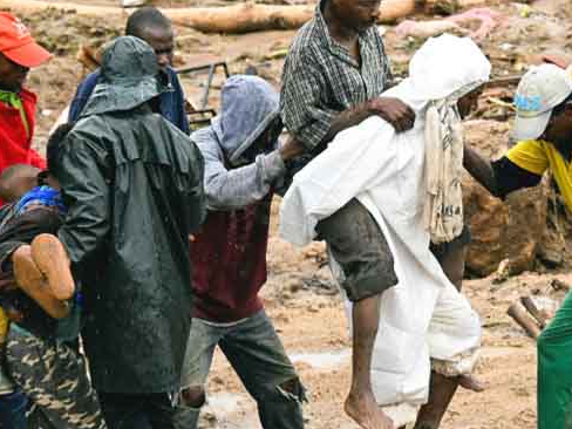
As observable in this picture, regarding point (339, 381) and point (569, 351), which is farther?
point (339, 381)

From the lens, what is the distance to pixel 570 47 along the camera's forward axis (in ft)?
76.8

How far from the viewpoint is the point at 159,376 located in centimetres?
893

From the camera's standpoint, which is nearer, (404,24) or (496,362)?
(496,362)

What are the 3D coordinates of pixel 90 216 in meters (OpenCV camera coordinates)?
(-0.57, 0.01, 8.52)

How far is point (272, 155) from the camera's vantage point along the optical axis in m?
9.73

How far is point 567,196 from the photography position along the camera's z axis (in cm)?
1008

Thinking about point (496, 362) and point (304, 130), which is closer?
point (304, 130)

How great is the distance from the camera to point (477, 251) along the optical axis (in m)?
16.7

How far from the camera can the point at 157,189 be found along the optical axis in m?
8.90

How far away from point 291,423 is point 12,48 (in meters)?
1.77

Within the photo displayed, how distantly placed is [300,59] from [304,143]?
0.29m

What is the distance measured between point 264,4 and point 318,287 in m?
11.2

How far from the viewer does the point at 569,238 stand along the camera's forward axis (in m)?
17.5

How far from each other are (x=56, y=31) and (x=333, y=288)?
971cm

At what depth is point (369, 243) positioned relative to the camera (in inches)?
368

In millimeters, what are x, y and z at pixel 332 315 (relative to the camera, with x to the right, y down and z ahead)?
(252, 553, 15967)

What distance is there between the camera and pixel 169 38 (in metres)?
10.8

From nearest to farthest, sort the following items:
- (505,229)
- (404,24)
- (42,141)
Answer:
(505,229) → (42,141) → (404,24)

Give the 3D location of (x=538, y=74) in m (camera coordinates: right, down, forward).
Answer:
(0.83, -0.46, 9.67)

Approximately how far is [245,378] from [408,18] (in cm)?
1558

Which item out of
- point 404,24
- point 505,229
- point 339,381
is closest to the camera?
point 339,381

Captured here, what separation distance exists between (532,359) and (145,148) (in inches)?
215
